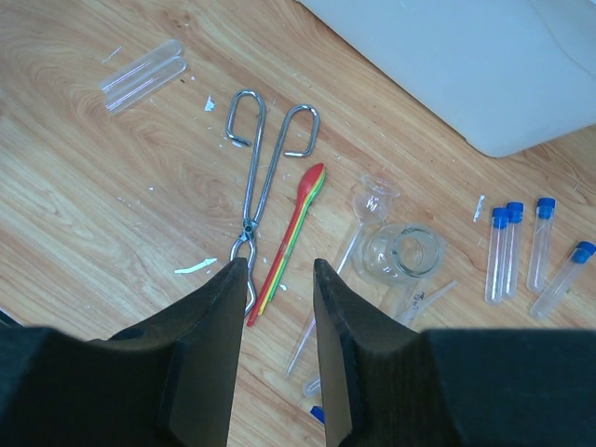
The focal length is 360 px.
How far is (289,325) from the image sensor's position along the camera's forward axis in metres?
0.290

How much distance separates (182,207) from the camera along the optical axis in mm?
295

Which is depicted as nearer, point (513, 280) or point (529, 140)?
point (529, 140)

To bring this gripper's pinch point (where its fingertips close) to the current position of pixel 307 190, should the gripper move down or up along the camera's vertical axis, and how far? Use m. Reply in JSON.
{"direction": "up", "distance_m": 0.045}

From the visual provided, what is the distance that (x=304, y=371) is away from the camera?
0.937ft

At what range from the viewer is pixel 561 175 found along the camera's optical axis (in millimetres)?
335

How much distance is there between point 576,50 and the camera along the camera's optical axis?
19.2cm

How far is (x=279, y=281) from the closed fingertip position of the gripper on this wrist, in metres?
0.148

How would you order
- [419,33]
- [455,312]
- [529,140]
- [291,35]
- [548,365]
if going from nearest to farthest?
[548,365] → [419,33] → [529,140] → [455,312] → [291,35]

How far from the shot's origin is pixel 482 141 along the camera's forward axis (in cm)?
30.9

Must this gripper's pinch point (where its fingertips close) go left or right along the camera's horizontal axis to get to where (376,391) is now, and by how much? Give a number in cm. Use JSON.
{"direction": "right", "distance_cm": 1.8}

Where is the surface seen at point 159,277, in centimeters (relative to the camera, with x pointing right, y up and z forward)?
(-10.7, -4.4, 28.5)

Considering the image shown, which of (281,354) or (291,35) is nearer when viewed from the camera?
(281,354)

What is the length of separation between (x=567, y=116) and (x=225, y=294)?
25.3cm

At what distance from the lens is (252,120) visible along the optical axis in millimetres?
312

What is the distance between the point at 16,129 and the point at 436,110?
35.2cm

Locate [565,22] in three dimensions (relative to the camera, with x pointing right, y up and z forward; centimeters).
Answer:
(13.8, 10.2, 18.4)

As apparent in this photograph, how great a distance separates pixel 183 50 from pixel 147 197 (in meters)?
0.134

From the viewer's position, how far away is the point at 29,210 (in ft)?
0.927

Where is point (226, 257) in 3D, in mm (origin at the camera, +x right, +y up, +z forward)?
(-55, -29, 293)

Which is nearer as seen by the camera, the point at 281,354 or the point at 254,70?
the point at 281,354

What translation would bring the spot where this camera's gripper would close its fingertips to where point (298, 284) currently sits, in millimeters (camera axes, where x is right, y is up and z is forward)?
(9, -32, 146)

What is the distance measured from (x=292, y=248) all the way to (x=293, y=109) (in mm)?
120

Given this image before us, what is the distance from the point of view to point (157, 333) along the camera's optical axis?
0.074 meters

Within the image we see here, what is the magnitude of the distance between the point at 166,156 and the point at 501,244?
0.297 metres

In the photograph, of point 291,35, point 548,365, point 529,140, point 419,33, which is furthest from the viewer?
point 291,35

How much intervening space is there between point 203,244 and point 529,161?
304 mm
